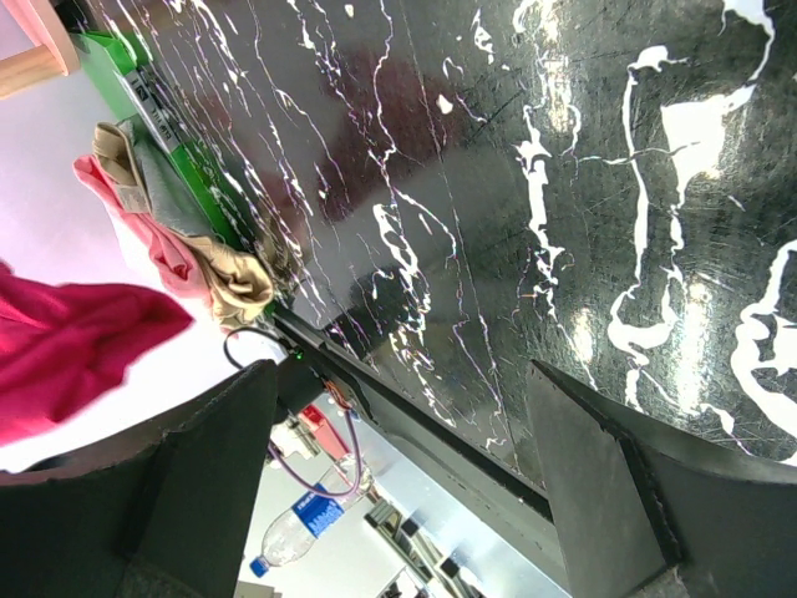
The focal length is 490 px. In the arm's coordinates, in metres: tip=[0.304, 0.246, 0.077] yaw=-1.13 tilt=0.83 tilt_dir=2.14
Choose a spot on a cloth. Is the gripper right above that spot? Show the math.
Cloth: at (70, 336)
Going straight down, the gripper lands at: (537, 251)
Offset right in the picture: about -0.301 m
Offset up in the picture: about -0.224 m
Picture right, in the arm's axes = (cos(yaw), sin(yaw)) = (cos(-1.13), sin(-1.13)) = (0.427, -0.904)
Picture up, in the arm's axes = (-sin(yaw), cos(yaw)) = (0.904, 0.427)
Move = offset right * picture right + offset up * picture up = -0.301 * (0.427, -0.904) + (-0.224) * (0.904, 0.427) = (-0.331, 0.176) m
New position = tip + move = (0.304, 0.246) + (-0.331, 0.176) = (-0.027, 0.422) m
Distance to move = sqrt((-0.331)^2 + 0.176^2) = 0.375 m
Lined up (within 0.02 m)? 0.375 >= 0.02, so no
